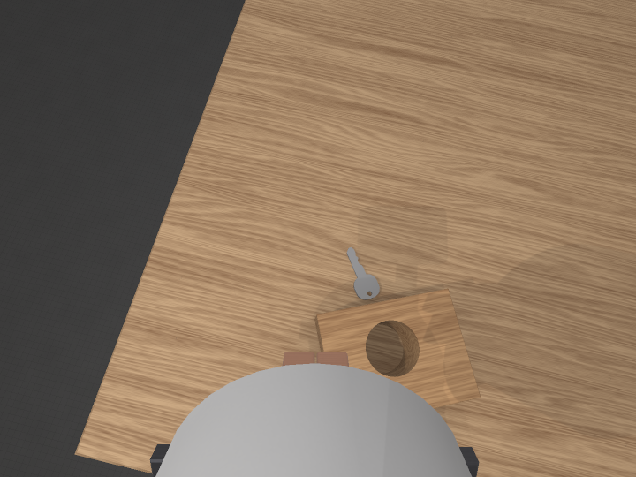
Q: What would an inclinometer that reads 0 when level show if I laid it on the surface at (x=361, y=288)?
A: 1 deg
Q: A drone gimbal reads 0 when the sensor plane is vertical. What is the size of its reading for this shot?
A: 73 deg
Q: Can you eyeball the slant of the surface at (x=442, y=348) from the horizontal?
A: 0 deg
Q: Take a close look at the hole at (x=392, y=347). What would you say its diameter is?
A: 4 cm
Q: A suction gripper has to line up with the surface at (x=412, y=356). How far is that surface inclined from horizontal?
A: 90 deg
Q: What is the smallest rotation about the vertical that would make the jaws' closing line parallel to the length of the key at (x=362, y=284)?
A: 68 deg
